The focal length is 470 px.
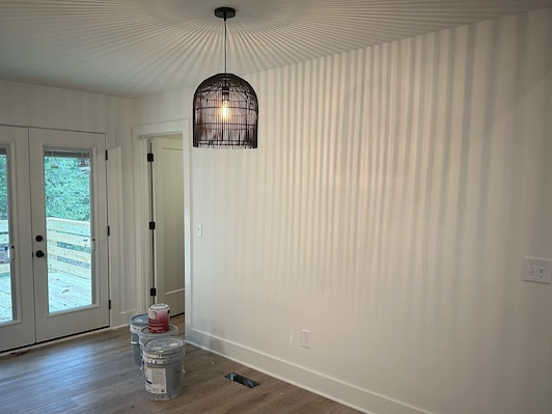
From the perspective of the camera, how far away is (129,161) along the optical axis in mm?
5022

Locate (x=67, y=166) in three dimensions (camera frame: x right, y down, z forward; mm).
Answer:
(-2046, -398, 4552)

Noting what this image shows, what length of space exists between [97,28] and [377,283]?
92.4 inches

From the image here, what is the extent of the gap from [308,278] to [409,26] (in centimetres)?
184

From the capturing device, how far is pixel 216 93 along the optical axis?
7.69ft

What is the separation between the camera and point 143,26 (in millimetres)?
2651

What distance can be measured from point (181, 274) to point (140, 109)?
6.43ft

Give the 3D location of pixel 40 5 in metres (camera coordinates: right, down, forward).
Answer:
(-1.17, -1.00, 2.32)

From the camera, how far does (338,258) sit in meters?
3.37

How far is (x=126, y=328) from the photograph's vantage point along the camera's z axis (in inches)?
196

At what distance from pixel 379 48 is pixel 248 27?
921mm

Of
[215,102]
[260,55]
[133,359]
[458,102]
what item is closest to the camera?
[215,102]

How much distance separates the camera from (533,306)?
8.45 ft

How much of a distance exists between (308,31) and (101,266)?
3.29 metres

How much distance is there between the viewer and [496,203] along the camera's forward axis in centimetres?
268

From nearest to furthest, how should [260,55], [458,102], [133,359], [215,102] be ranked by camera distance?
[215,102], [458,102], [260,55], [133,359]

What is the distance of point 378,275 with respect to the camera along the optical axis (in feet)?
10.4

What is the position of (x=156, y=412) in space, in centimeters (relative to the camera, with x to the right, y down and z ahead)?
(-82, 141, 315)

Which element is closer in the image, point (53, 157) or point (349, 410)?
point (349, 410)

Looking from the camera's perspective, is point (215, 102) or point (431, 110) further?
point (431, 110)

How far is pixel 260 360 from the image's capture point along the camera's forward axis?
155 inches

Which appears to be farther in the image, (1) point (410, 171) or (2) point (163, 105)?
(2) point (163, 105)

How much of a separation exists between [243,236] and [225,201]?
367 mm
